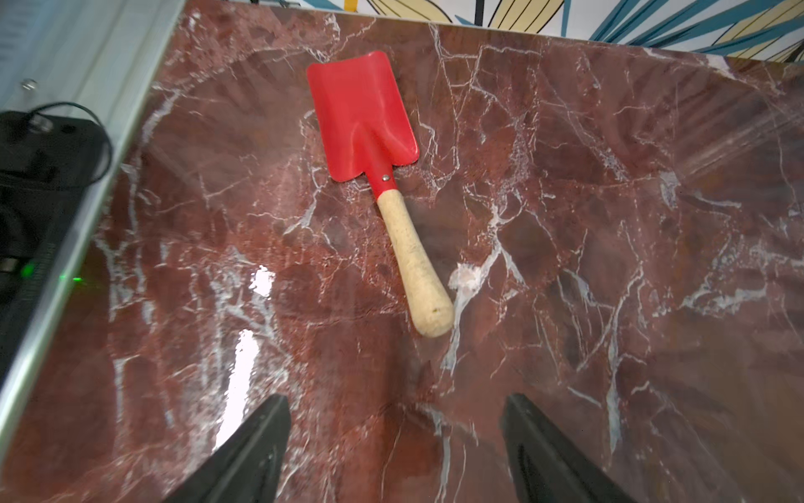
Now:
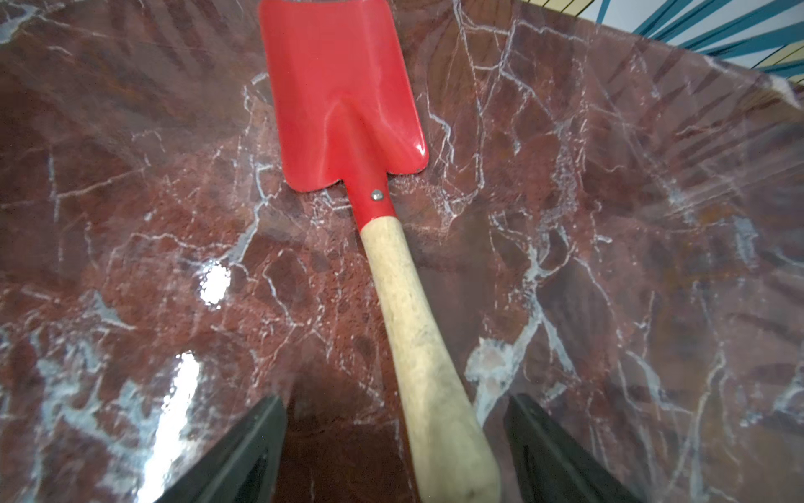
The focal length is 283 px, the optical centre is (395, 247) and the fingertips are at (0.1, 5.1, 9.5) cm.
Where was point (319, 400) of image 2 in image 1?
[359, 300]
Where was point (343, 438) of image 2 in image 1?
[374, 321]
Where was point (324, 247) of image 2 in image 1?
[356, 214]
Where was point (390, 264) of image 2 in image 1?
[394, 215]
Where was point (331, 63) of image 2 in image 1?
[352, 98]
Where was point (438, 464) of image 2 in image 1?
[419, 300]
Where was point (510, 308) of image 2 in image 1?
[479, 244]
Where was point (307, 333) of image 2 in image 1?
[349, 264]
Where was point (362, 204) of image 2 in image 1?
[377, 184]
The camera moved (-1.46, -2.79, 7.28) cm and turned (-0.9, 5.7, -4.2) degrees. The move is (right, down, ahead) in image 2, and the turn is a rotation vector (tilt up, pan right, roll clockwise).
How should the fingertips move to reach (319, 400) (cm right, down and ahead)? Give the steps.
Match in image 1: (359, 300)
Lens distortion: small
Without the rotation = (359, 300) rotated by (0.9, -5.7, 4.2) degrees = (326, 292)
Shift in y = 292 - 400 = -108 px
Pixels from centre = 292 - 247 = 45 px
Depth = (focal length × move down - pixels from centre × move ahead) / shift = (283 × (-2.79) - 45 × 7.28) / (-108) = (-789.57 - 327.6) / (-108) = -1117.17 / (-108) = 10.3 cm
Right of the camera ≈ -2.8 cm
Down from the camera ≈ 5.2 cm
Offset = (right, down, depth) - fingertips = (-2.8, 5.2, 10.3) - (0.1, 5.1, 9.5) = (-2.9, 0.1, 0.8) cm
Between the fingers? maybe
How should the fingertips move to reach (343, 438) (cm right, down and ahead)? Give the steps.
Match in image 1: (374, 321)
Lens distortion: small
Without the rotation = (374, 321) rotated by (0.9, -5.7, 4.2) degrees = (340, 314)
Shift in y = 314 - 438 = -124 px
Pixels from centre = 314 - 247 = 67 px
Depth = (focal length × move down - pixels from centre × move ahead) / shift = (283 × (-2.79) - 67 × 7.28) / (-124) = (-789.57 - 487.76) / (-124) = -1277.33 / (-124) = 10.3 cm
Right of the camera ≈ -1.9 cm
Down from the camera ≈ 6.5 cm
Offset = (right, down, depth) - fingertips = (-1.9, 6.5, 10.3) - (0.1, 5.1, 9.5) = (-2.0, 1.4, 0.8) cm
Between the fingers? maybe
